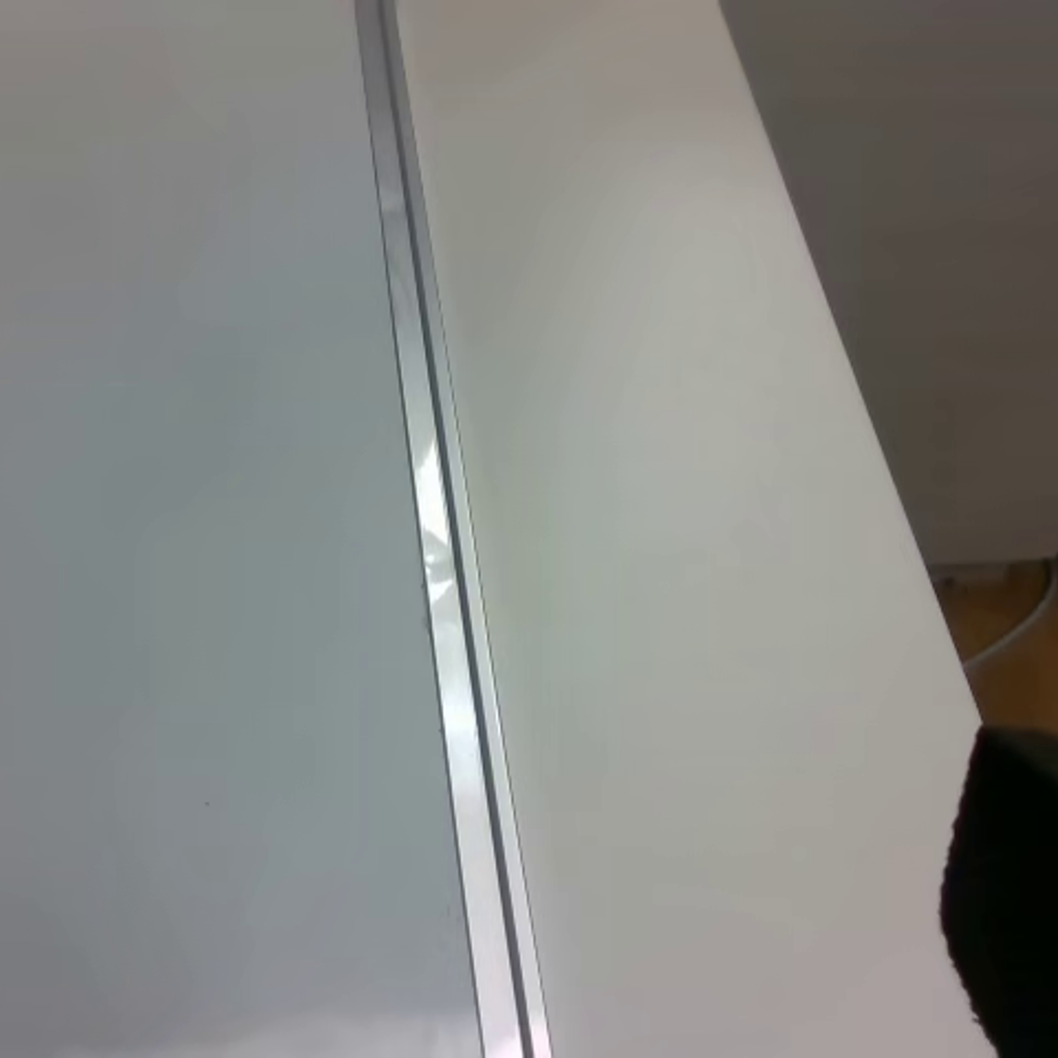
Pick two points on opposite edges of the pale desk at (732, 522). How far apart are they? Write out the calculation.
Physical size: about 15.6 cm
Opposite edges: (478, 560), (897, 499)
Size in pixels = sqrt((897 - 478)^2 + (560 - 499)^2) = 423 px
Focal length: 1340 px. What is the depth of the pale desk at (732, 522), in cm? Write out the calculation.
Depth = focal length * physical size / size in pixels = 1340 * 15.6 / 423 = 49.4 cm
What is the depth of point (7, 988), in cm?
35.6
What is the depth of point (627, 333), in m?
0.521
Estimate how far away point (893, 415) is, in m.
1.081
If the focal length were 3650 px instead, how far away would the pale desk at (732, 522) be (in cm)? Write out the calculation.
Depth = focal length * physical size / size in pixels = 3650 * 15.6 / 423 = 134.6 cm
